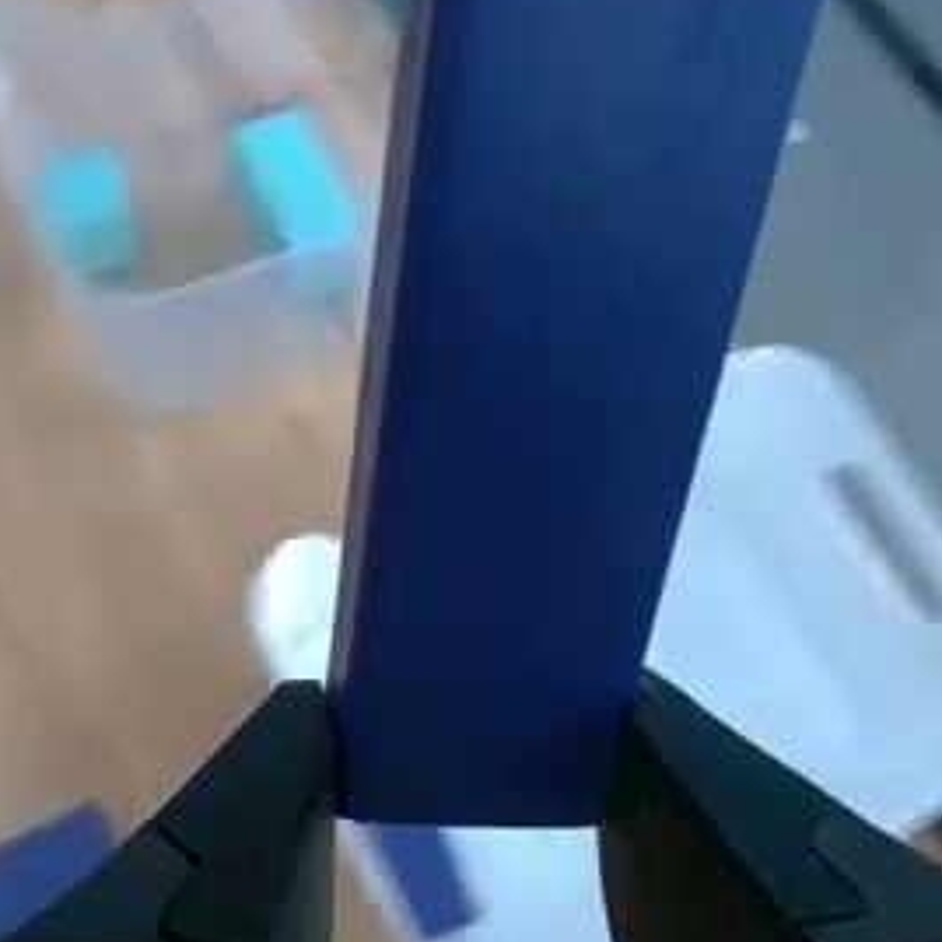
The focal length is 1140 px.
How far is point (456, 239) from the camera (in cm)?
7.5
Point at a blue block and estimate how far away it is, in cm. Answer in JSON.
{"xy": [82, 194], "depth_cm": 39.5}
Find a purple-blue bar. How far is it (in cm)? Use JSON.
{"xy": [611, 29], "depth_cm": 7.0}
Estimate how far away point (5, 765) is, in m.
0.348
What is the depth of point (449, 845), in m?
0.353
